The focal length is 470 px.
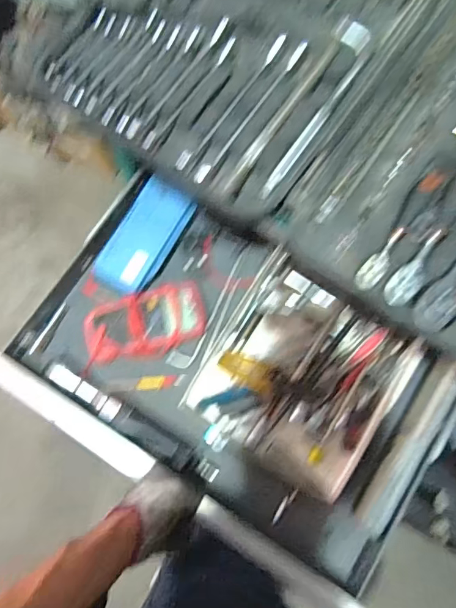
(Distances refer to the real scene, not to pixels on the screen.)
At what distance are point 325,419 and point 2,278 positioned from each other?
1.270 meters

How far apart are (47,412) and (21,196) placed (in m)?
1.163

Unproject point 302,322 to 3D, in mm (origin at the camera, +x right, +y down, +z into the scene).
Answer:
(117, 29, 729)

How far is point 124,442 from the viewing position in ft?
2.055

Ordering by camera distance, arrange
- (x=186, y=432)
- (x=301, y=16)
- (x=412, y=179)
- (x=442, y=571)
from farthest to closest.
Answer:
(x=442, y=571) > (x=186, y=432) > (x=301, y=16) > (x=412, y=179)

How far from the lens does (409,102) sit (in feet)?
1.818

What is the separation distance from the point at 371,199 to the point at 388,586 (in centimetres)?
130.9

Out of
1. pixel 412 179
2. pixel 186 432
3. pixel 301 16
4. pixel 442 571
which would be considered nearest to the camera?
pixel 412 179

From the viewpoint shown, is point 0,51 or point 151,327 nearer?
point 151,327

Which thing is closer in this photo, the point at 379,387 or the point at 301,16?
the point at 301,16

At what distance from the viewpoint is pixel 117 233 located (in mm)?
716

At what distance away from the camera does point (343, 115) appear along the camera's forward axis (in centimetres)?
54.2

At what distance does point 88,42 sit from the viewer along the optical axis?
1.867 feet

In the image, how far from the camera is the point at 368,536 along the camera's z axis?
64.1cm

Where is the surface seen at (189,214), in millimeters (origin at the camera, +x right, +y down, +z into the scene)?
(-61, -140, 727)

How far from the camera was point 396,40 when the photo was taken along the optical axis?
565 millimetres

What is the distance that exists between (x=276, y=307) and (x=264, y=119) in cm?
28.9

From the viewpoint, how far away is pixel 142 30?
57.4 cm

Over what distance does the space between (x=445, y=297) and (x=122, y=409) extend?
0.450 metres

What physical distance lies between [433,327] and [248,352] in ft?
0.975

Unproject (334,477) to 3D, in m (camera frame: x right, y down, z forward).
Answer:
(0.151, 0.247, 0.666)

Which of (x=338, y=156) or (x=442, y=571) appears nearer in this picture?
(x=338, y=156)

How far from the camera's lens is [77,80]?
0.561 metres
